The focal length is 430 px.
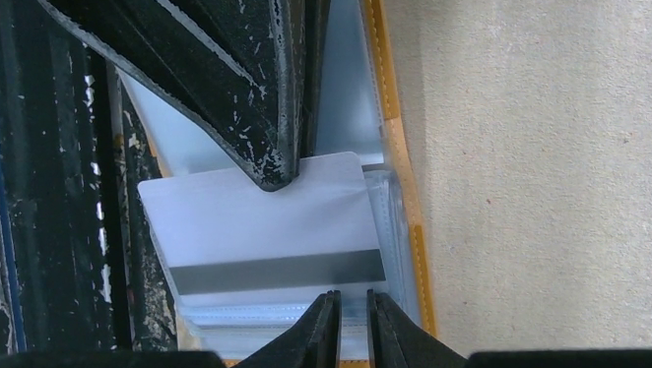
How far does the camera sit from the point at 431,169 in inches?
6.24

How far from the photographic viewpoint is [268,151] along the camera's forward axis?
4.94 inches

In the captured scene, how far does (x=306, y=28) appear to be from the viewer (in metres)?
0.114

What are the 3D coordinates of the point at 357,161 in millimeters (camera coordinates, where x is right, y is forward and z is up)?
(10, 133, 7)

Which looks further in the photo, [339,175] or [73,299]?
[73,299]

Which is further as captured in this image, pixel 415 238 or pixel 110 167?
pixel 110 167

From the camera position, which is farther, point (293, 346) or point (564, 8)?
point (564, 8)

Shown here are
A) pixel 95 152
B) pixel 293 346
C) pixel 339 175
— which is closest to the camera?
pixel 293 346

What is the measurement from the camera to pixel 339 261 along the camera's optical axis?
5.83 inches

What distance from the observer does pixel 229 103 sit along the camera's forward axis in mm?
120

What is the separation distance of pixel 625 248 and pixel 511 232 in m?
0.038

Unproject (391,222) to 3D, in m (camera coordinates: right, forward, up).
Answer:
(0.022, 0.142, -0.013)

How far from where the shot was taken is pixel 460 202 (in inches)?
6.13

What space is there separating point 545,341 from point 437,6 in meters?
0.129

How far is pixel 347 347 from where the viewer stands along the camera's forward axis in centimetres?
15.7

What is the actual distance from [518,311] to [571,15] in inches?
4.13

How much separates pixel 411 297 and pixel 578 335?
2.48 inches

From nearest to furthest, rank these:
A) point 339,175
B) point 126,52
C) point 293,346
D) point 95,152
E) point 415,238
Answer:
point 293,346 < point 126,52 < point 339,175 < point 415,238 < point 95,152

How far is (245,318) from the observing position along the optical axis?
6.53 inches

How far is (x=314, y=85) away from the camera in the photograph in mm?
124

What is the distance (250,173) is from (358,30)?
0.187 feet

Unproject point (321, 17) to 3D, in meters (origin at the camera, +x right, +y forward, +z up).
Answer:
(-0.001, 0.116, 0.044)

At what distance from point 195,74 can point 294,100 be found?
0.028 m
